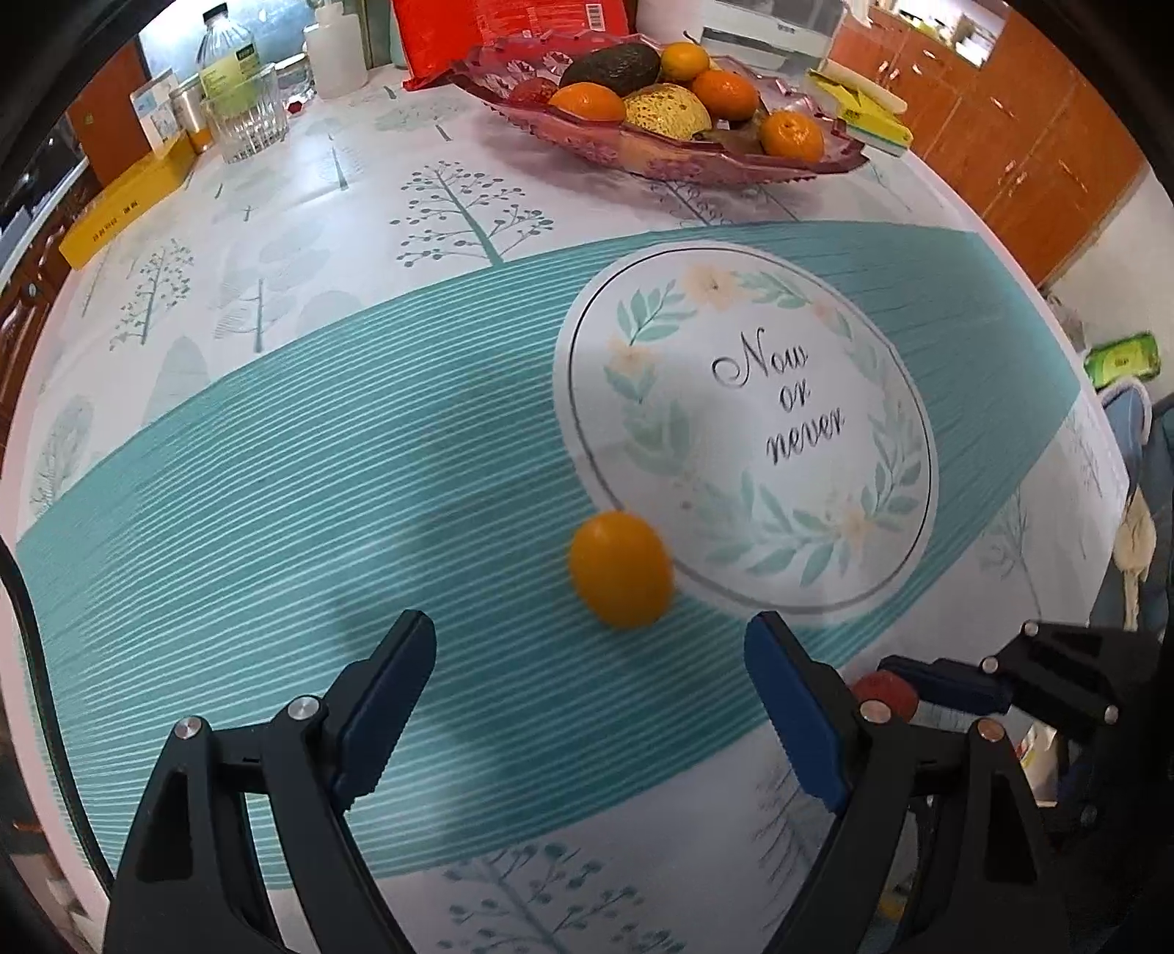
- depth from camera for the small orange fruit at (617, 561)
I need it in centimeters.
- It's roughly 12.8 cm from the lens.
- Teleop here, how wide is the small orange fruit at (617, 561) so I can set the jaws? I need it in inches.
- Somewhere near 1.1 in.
